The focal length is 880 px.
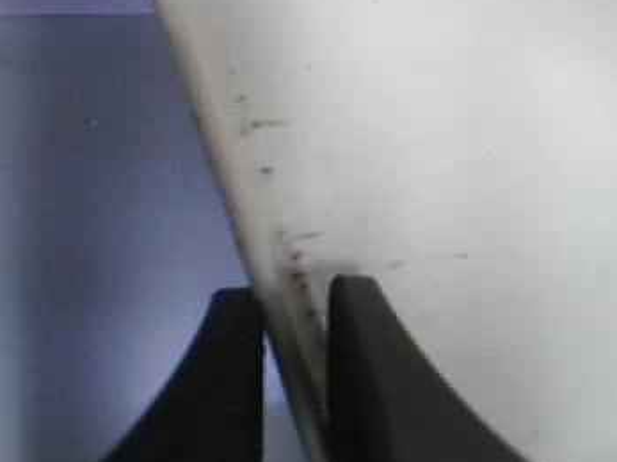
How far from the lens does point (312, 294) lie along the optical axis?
13.6cm

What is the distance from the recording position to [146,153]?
0.981m

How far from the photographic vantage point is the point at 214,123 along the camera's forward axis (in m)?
0.132

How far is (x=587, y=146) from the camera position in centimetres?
13.8

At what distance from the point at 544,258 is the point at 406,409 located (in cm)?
6.1

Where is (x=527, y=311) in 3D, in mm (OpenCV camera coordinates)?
(34, 12, 141)

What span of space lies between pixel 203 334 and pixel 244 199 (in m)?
0.037

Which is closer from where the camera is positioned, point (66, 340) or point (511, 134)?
point (511, 134)

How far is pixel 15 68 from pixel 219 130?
90.6cm

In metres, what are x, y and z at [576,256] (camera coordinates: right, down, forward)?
(0.042, 0.004, 0.140)

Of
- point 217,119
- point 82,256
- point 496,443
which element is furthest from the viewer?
point 82,256

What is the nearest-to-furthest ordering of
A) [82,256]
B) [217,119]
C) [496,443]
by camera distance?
[496,443] → [217,119] → [82,256]

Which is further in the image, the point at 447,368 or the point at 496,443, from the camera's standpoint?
the point at 447,368

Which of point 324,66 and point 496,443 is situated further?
point 324,66

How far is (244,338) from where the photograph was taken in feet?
0.326

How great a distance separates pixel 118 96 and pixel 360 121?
0.879 meters

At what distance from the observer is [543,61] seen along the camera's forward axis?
135 millimetres

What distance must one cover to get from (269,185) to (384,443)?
60 millimetres

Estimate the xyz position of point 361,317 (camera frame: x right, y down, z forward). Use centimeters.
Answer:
(0.6, 1.0, 10.5)

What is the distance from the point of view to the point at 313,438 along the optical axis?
0.122m

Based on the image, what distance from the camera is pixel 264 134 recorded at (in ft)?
0.436

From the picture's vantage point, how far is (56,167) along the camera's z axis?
97.1cm
